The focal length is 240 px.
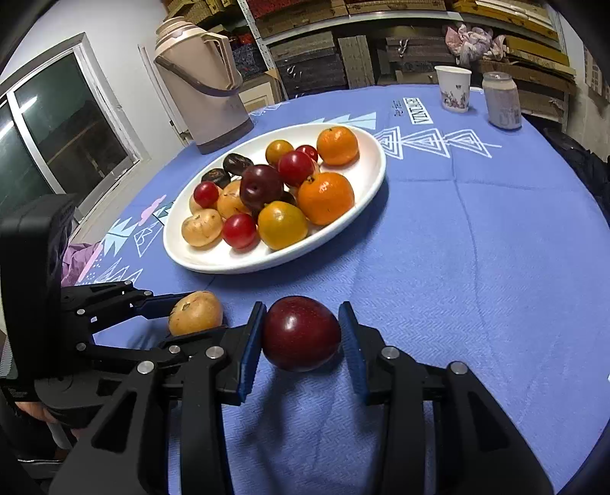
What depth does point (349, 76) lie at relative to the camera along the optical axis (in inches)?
41.81

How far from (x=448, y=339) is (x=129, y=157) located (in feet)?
5.610

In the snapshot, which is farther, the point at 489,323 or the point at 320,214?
the point at 320,214

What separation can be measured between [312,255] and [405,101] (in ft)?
1.396

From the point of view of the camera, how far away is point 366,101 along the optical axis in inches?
16.64

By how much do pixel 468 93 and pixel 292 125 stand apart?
365 millimetres

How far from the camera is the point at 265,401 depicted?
4.84 inches

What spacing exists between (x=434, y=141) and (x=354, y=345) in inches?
11.49

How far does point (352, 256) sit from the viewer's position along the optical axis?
0.580 feet

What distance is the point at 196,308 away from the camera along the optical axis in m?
0.139

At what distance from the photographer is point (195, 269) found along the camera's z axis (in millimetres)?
170

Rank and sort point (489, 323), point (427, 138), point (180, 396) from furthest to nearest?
point (427, 138) > point (489, 323) > point (180, 396)

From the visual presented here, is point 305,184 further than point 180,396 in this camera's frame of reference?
Yes

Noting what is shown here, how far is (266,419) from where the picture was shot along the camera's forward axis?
0.375 ft

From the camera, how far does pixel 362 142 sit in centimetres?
24.0

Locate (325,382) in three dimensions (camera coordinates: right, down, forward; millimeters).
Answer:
(14, 78, 122)

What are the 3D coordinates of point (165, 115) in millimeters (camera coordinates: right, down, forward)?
(-927, -918, 1196)

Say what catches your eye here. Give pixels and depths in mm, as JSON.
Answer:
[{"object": "plum", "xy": [300, 333], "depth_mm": 100}]
